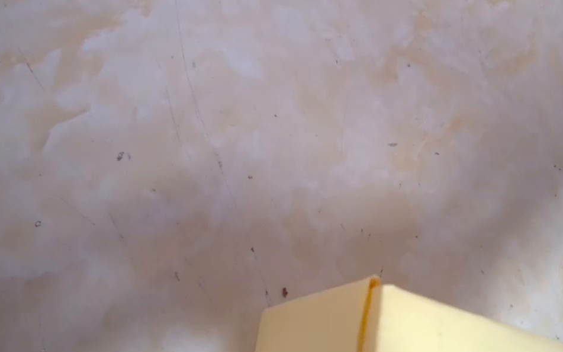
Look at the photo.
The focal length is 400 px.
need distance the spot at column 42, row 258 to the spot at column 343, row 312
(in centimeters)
Taking depth into account, the spot at column 42, row 258 and the spot at column 343, row 312 are 12.9 centimeters apart.
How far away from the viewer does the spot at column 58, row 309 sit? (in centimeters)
Relative to the camera, the spot at column 58, row 309 sits at a depth of 16.8 centimeters.
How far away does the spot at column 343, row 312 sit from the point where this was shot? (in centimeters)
In this image, the depth of the spot at column 343, row 312 is roughly 10.8 centimeters.
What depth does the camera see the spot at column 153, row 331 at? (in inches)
From the lens, the spot at column 153, row 331 is about 6.9 inches away.
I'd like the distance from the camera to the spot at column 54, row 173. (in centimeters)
The range from the camera to the spot at column 54, row 173 is 18.4 centimeters.
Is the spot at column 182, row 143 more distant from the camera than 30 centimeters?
No
